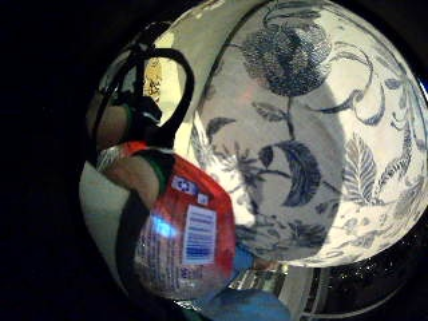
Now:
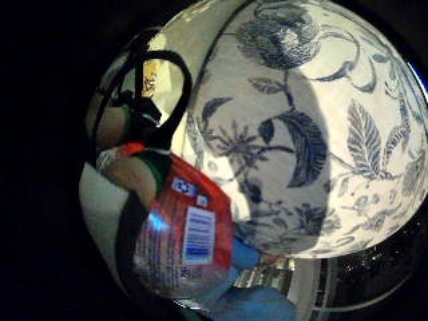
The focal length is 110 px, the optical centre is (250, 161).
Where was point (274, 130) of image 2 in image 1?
[274, 156]
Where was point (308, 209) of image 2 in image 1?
[300, 225]
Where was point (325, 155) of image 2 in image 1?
[319, 183]
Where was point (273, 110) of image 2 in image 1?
[274, 137]
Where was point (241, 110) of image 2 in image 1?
[243, 133]
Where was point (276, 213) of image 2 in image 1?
[270, 225]
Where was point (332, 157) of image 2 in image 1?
[325, 185]
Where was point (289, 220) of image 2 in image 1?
[282, 232]
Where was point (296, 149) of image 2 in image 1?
[292, 175]
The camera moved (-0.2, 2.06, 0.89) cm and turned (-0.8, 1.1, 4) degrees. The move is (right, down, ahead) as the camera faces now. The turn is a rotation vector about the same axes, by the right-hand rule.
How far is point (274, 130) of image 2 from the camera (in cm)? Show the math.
In image 1: (274, 156)
Lens distortion: small
Corrected for the turn = (274, 156) rotated by (0.8, -1.1, -4) degrees = (271, 153)
Disparity in y = 153 - 130 = 23 px
Pixels from centre = 153 - 161 = -8 px
Depth = (focal length · move down - pixels from centre · move ahead) / disparity = (110 · 2.06 - (-8) · 0.89) / 23 = (226.6 - (-7.12)) / 23 = 233.72 / 23 = 10.2 cm
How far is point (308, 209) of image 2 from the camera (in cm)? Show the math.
In image 1: (300, 225)
Lens distortion: too large to triangulate
Depth ≈ 11.8 cm
